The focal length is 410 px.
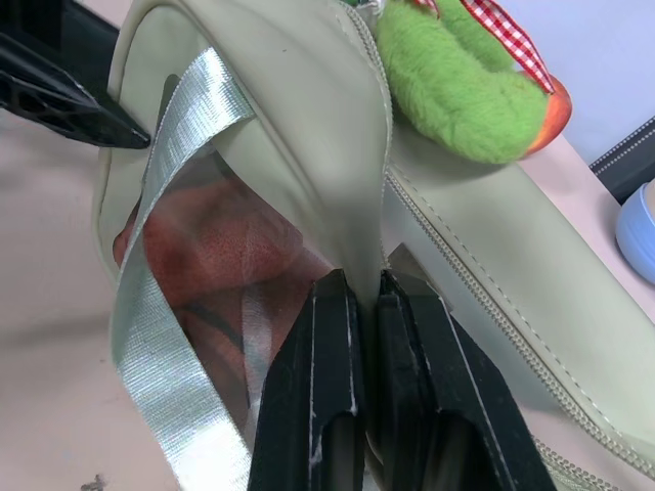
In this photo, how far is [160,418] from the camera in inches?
4.23

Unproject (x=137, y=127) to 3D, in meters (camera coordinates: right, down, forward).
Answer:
(-0.066, -0.041, 0.142)

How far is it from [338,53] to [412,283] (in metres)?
0.056

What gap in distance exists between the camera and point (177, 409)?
0.108m

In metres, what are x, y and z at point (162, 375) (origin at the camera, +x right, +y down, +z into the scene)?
(-0.044, 0.036, 0.110)

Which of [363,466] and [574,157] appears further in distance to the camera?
[574,157]

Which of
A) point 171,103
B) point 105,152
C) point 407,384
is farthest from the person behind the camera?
point 105,152

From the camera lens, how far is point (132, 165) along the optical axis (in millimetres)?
144

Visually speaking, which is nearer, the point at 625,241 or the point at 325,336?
the point at 325,336

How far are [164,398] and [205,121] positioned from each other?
74mm

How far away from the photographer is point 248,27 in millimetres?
90

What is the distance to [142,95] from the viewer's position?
130mm

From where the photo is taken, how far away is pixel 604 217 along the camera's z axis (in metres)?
0.470

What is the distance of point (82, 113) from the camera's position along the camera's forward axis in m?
0.138

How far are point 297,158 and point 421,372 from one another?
0.045 meters

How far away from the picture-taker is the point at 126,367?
0.372 feet

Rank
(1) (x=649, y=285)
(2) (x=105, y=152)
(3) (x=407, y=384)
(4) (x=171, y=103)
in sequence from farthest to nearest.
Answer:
(1) (x=649, y=285), (2) (x=105, y=152), (4) (x=171, y=103), (3) (x=407, y=384)

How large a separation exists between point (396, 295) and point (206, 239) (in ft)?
0.257

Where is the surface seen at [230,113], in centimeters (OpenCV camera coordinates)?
(-2.0, -2.9, 8.8)

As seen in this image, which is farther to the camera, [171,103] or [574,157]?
[574,157]

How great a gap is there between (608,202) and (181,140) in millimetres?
559

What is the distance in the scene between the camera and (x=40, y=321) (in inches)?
7.43

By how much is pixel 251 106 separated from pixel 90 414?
16.5 centimetres
